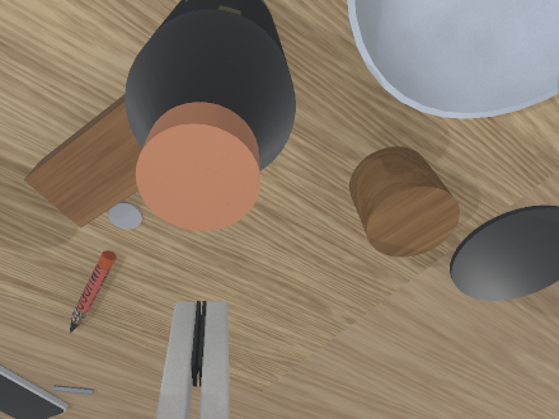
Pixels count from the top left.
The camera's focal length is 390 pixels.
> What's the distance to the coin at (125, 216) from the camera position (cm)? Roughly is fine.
27 cm
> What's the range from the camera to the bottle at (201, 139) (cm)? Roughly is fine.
9 cm
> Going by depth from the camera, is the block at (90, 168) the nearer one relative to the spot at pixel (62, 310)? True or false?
True
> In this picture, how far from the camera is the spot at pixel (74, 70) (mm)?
208 mm
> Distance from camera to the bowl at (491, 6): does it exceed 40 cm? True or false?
False
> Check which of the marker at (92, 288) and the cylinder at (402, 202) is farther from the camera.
The marker
